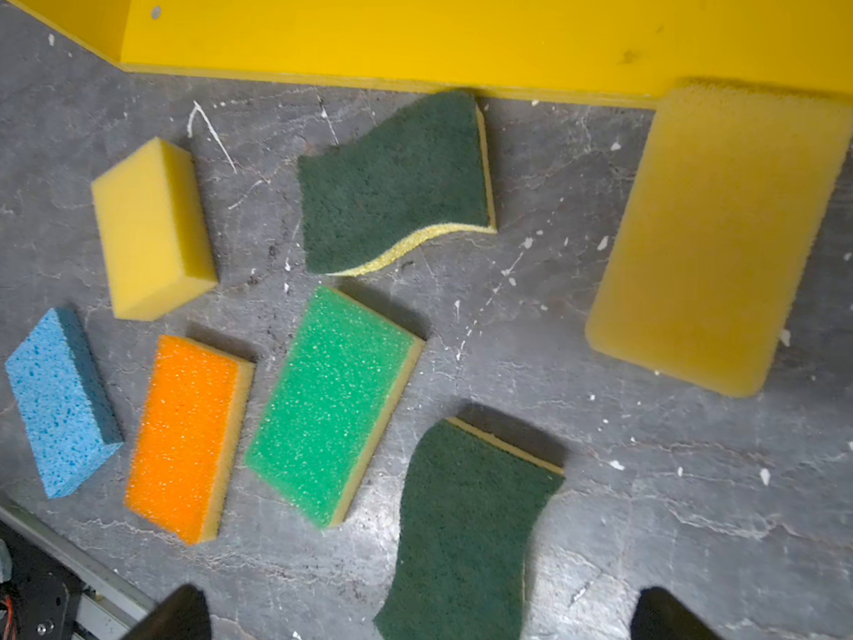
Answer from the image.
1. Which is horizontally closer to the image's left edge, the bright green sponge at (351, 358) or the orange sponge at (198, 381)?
The orange sponge
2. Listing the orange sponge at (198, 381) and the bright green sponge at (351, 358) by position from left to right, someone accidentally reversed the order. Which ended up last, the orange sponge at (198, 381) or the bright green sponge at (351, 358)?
The orange sponge
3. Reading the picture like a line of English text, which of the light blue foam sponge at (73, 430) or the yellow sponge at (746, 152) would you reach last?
The yellow sponge
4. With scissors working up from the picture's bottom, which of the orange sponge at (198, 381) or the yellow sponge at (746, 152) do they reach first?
The orange sponge
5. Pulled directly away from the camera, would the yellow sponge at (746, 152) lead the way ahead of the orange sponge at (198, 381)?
No
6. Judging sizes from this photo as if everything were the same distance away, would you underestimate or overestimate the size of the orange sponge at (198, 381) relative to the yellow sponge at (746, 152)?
Underestimate
